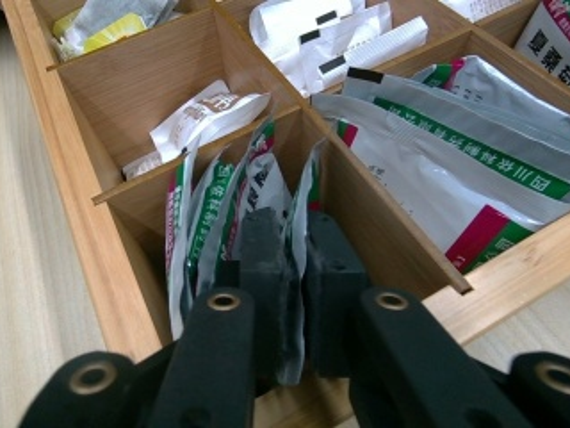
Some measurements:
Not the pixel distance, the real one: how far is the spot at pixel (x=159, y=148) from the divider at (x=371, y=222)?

11.3 cm

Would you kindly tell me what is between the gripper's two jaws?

A silver packet.

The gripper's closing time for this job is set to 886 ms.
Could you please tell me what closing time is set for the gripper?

The gripper's closing time is set to 886 ms.

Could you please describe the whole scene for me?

A wooden box split into compartments sits on a pale wood-look surface, holding various packets, many of them silver with green and magenta markings. A black gripper reaches into one compartment, with its jaws on either side of a packet. Other compartments hold white packets and a packet with yellow on it.

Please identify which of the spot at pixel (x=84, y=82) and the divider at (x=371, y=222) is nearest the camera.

The divider at (x=371, y=222)

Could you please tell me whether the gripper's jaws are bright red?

No, they aren't.

